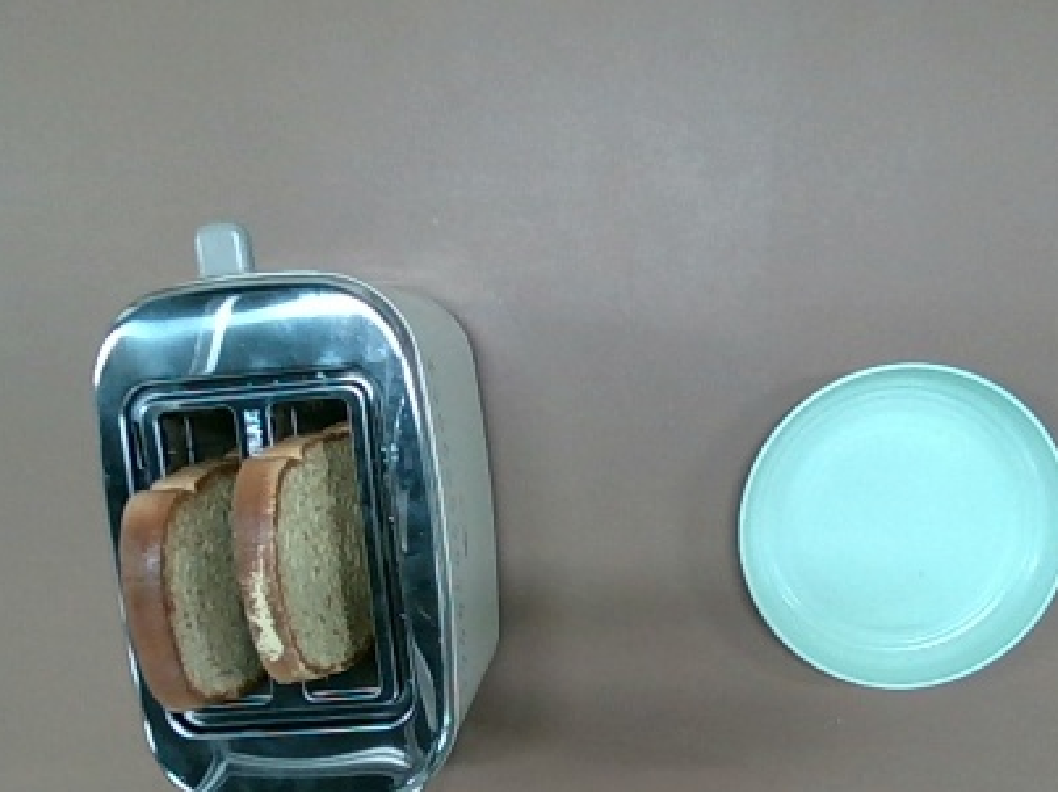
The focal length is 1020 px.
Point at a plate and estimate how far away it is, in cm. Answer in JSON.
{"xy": [907, 502], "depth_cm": 61.7}
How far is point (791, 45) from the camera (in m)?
0.581
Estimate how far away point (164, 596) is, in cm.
41.7
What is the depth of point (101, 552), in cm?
65.3
